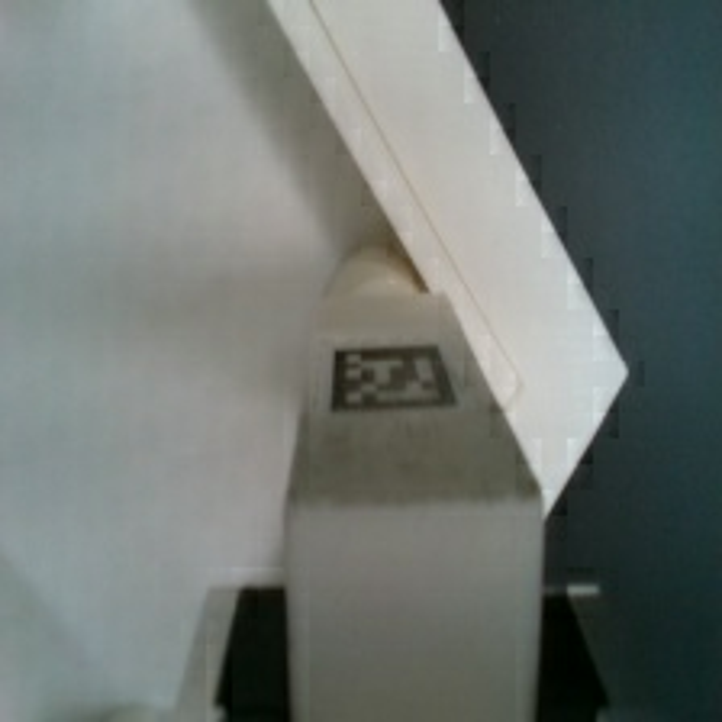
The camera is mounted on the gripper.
* **real distance point column 182, row 507 to point column 559, row 562:** 0.124 m
* **point column 410, row 649 depth (from camera):** 0.062 m
* **point column 533, row 494 z-depth:** 0.061 m
* **far object point column 420, row 88 vs point column 559, row 562:** point column 559, row 562
* **point column 182, row 507 depth from viewpoint:** 0.160 m
* **point column 520, row 143 distance from viewpoint:** 0.151 m
* **viewer distance to point column 104, row 491:** 0.158 m
* **point-to-point distance point column 520, row 143–point column 533, row 494:** 0.103 m
